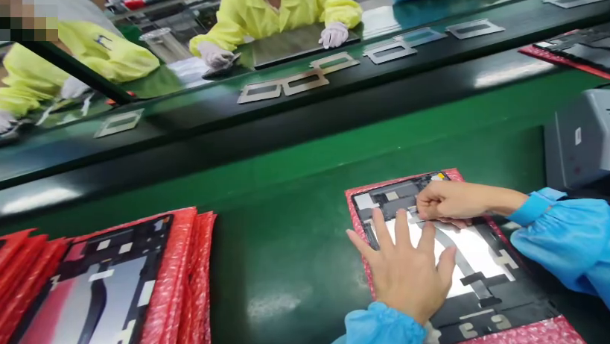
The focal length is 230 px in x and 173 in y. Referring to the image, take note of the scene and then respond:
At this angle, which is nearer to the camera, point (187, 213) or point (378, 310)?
point (378, 310)

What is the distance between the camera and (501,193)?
21.9cm

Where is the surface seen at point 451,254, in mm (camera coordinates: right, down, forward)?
(184, 136, 267)

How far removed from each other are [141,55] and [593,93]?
4.684 ft

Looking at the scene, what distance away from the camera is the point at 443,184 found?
10.41 inches

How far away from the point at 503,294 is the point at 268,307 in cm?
28.8

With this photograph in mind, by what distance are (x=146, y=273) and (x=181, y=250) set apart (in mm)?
43

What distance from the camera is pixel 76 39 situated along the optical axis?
3.514ft

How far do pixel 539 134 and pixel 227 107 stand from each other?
92.4 cm

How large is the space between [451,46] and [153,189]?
92.8 centimetres

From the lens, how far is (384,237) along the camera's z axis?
0.289 m

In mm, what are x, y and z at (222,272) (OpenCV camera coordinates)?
(-117, 200, 397)

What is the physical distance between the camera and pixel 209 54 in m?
0.885

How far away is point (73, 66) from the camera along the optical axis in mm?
841

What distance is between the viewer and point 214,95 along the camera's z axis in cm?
91.6

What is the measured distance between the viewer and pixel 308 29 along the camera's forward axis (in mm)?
1019

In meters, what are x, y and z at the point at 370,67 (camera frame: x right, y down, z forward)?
(0.194, -0.403, 0.638)

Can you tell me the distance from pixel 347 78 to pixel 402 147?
0.370 metres

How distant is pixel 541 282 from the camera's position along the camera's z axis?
0.220m
